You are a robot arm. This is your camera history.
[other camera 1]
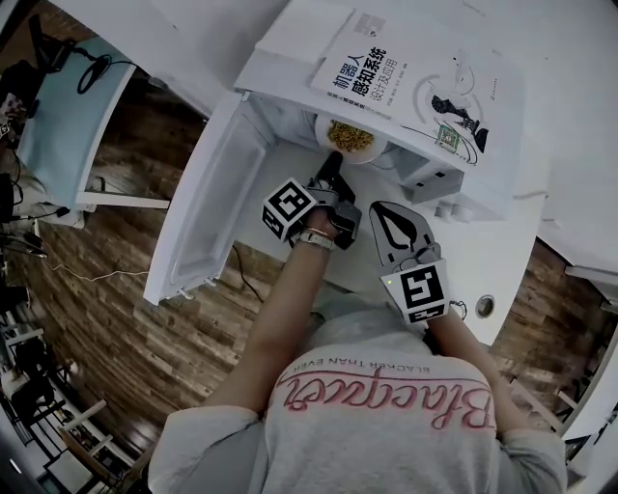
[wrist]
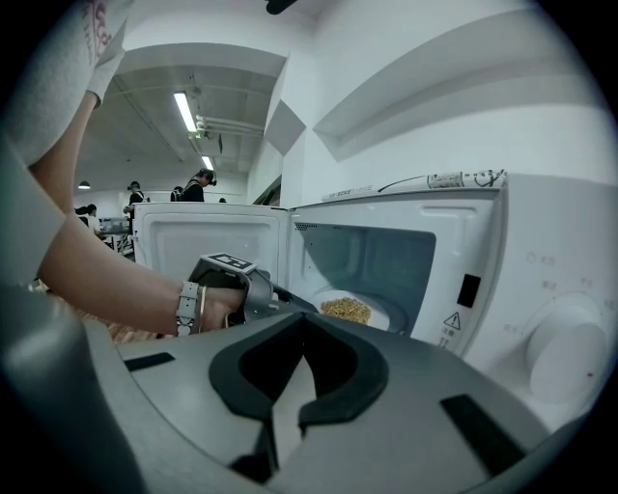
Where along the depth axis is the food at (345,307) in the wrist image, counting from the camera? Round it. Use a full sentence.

The camera sees the food at (345,307) in the wrist image at a depth of 0.28 m.

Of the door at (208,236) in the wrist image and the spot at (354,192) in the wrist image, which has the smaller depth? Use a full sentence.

In the comparison between the door at (208,236) in the wrist image and the spot at (354,192) in the wrist image, the closer to the camera is the spot at (354,192) in the wrist image.

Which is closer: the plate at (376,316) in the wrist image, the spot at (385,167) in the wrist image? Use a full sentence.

Of the plate at (376,316) in the wrist image and the spot at (385,167) in the wrist image, the one in front from the camera's view is the plate at (376,316) in the wrist image.

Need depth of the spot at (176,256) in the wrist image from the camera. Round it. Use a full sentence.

From where the picture was taken, the spot at (176,256) in the wrist image is about 0.25 m away.

